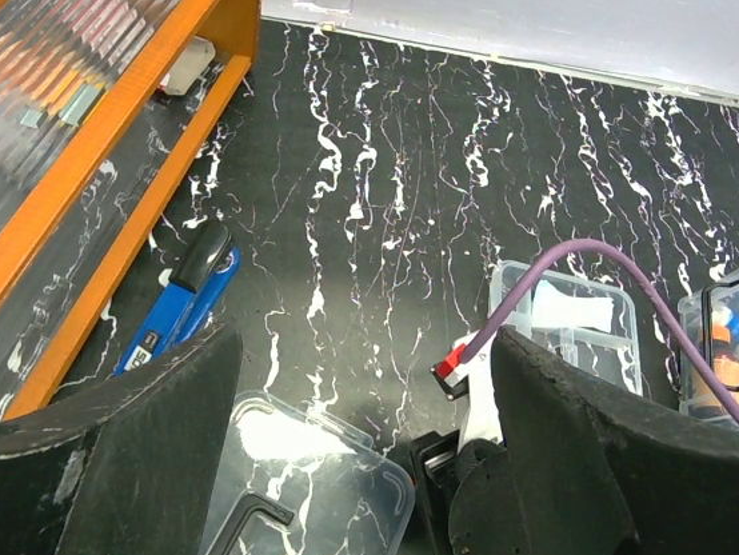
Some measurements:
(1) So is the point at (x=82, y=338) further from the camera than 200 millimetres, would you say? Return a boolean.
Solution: True
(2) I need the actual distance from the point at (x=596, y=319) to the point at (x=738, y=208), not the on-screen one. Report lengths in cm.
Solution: Somewhere around 30.6 centimetres.
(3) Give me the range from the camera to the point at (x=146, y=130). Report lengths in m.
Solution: About 0.505 metres from the camera.
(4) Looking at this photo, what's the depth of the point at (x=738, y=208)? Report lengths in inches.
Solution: It's about 26.3 inches away.
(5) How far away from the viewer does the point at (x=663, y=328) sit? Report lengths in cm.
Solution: It's 56.2 centimetres away.
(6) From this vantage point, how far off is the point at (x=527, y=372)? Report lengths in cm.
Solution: The camera is 11.4 centimetres from the point at (x=527, y=372).
